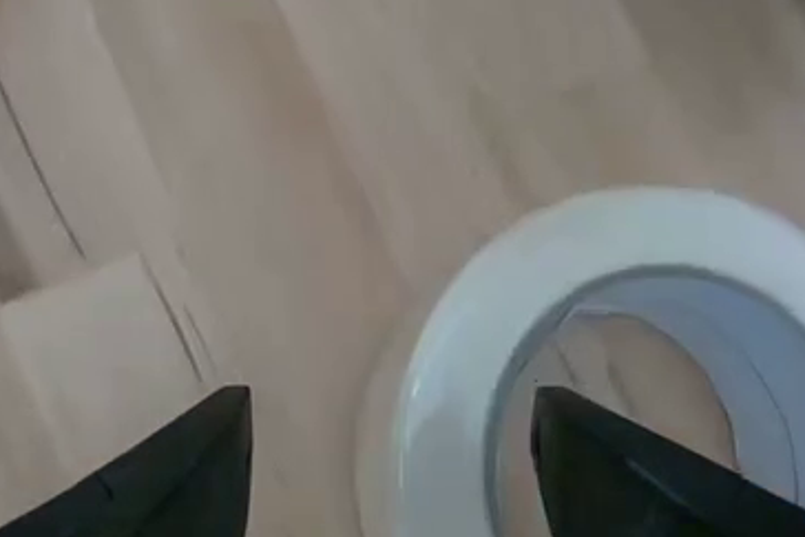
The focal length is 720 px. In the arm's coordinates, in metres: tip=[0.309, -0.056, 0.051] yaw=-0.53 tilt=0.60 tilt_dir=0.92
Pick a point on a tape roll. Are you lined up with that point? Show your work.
Tape roll: pixel (682, 259)
Going straight down, the gripper lands at: (353, 425)
Error right in the picture ≈ 0.061 m
Error up in the picture ≈ 0.031 m
Picture right, in the arm's axes = (cos(yaw), sin(yaw)) = (cos(-0.53), sin(-0.53)) = (0.863, -0.506)
Picture up, in the arm's axes = (-sin(yaw), cos(yaw)) = (0.506, 0.863)
Move = error right · picture right + error up · picture up = 0.061 · (0.863, -0.506) + 0.031 · (0.506, 0.863) = (0.068, -0.004) m
Target = tip + move = (0.309, -0.056) + (0.068, -0.004) = (0.377, -0.060) m
Distance to move = √(0.068² + (-0.004)²) = 0.068 m
Lined up (within 0.02 m)? 0.068 ≥ 0.02, so no
